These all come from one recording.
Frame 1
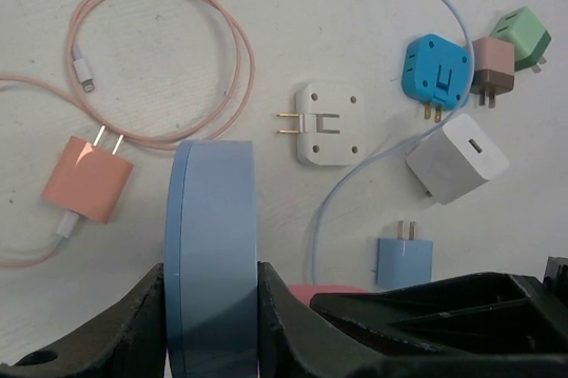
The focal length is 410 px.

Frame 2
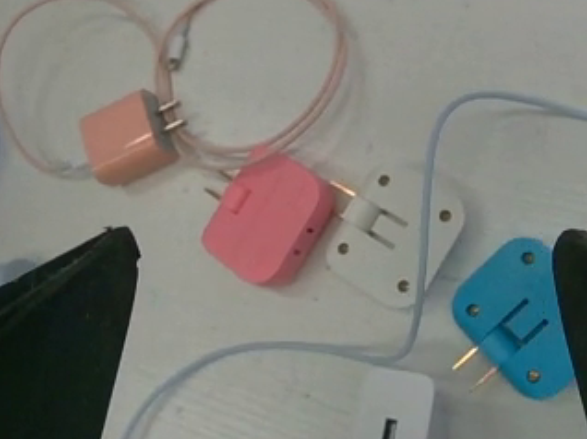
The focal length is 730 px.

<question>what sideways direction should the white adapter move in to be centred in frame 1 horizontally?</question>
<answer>Left</answer>
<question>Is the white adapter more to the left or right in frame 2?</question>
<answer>Right</answer>
